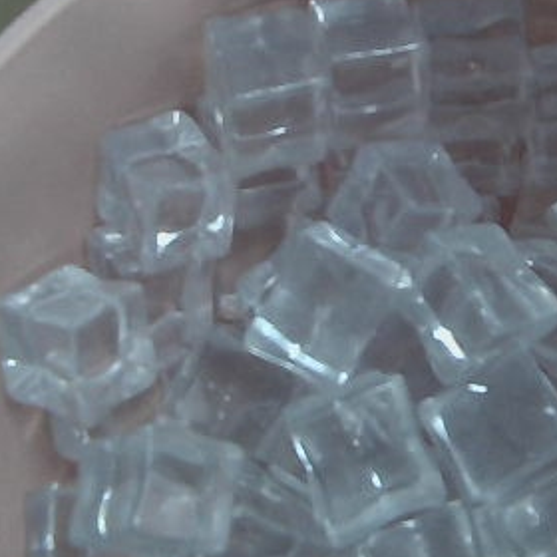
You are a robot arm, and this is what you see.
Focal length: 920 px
| estimated width of the cube at pixel (76, 353) | 1.1 in |
